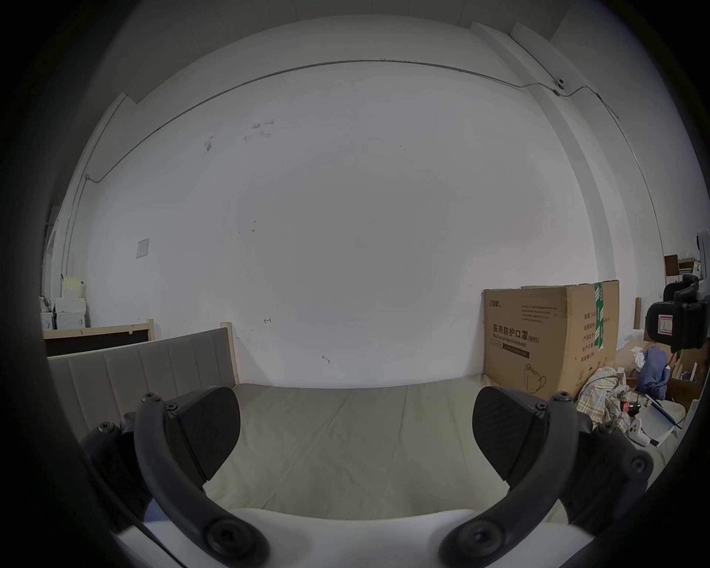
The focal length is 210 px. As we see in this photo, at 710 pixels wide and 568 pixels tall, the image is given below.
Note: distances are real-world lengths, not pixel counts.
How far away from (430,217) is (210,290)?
142.5 centimetres

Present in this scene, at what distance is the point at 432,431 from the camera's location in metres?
0.591

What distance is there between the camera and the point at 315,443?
570 millimetres

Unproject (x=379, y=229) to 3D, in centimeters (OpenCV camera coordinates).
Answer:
(13.4, -30.3, 111.8)

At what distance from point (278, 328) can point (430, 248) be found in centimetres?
95.8

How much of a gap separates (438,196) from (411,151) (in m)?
0.354

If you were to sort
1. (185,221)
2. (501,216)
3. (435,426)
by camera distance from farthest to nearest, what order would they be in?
(185,221), (501,216), (435,426)

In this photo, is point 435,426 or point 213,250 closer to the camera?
point 435,426

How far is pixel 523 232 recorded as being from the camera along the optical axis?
42.08 inches

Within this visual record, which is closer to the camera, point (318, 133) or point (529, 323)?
point (529, 323)

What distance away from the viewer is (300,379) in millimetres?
1093

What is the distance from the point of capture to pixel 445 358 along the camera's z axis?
1.063m

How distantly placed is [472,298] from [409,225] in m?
0.546

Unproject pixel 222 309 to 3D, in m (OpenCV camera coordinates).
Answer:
(-0.828, 0.154, 1.137)

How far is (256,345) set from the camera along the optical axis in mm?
1116

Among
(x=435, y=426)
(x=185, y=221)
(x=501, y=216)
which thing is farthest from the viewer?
(x=185, y=221)

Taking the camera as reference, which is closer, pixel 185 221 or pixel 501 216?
pixel 501 216

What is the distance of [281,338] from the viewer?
1.113 meters

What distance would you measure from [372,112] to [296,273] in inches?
49.21

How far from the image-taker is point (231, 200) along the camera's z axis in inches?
46.35

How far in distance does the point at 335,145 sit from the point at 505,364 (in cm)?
160.7

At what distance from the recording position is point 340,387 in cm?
108.0

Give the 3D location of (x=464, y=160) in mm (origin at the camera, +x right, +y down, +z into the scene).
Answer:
(721, -826, 1111)
